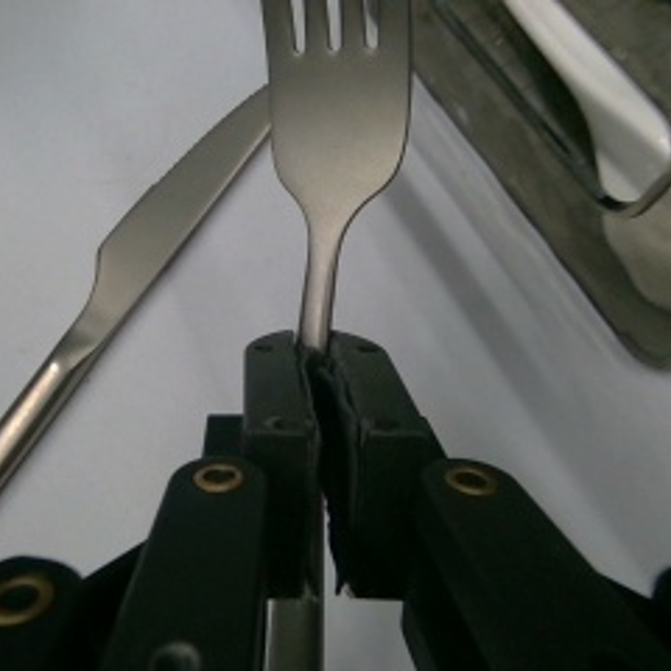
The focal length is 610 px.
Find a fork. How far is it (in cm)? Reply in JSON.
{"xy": [336, 85], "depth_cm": 8.9}
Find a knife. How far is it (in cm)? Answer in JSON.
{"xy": [143, 244], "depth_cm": 17.8}
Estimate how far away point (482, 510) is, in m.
0.06
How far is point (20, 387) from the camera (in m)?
0.17
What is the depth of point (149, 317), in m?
0.17
